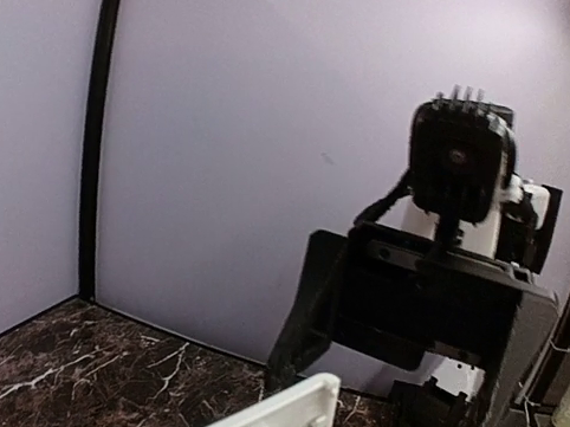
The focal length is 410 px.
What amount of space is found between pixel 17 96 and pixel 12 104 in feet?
0.058

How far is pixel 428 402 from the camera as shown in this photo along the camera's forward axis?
18.76 inches

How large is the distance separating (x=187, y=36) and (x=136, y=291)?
22.26 inches

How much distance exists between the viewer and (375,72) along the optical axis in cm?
64.6

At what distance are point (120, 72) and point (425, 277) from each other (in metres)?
0.803

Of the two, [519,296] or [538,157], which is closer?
[519,296]

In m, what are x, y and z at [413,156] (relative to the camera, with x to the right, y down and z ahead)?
(0.054, -0.024, 0.164)

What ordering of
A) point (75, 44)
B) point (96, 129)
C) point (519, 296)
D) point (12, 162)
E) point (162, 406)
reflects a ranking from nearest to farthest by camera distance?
point (519, 296) < point (162, 406) < point (12, 162) < point (75, 44) < point (96, 129)

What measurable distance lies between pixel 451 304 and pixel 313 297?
7.0 cm

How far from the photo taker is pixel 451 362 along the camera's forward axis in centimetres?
48.5

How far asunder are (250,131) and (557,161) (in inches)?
21.75

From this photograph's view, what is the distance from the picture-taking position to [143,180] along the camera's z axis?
0.815 m

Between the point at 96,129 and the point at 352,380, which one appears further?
the point at 96,129

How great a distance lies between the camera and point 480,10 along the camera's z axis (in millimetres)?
575

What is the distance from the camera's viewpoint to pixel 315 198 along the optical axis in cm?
71.6

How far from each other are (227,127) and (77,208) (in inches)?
15.78

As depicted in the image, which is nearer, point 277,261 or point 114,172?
point 277,261

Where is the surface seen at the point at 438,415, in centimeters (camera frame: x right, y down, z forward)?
(20.4, 26.1, 46.0)

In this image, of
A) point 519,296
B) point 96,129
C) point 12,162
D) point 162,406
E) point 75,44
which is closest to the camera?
point 519,296

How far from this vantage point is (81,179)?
32.50 inches

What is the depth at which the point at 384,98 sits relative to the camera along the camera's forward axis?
0.650 meters

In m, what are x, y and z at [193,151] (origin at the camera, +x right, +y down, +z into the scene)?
(-0.177, -0.120, 0.769)

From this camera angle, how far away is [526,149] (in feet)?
1.965
